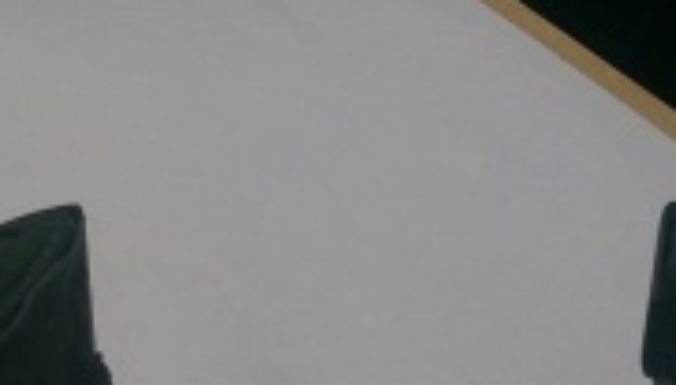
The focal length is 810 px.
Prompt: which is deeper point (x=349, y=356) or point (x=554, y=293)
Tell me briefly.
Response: Point (x=554, y=293), it's more distant.

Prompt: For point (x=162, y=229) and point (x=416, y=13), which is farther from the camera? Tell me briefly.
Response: Point (x=416, y=13), I'd say.

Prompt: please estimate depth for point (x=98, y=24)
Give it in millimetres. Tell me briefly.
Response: Point (x=98, y=24) sits about 307 mm away.

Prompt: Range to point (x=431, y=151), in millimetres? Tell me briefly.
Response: Looks like 328 mm.

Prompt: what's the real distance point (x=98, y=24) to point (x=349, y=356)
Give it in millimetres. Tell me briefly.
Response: I'd say 166 mm.

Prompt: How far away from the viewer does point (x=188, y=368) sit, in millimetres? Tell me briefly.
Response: About 201 mm.

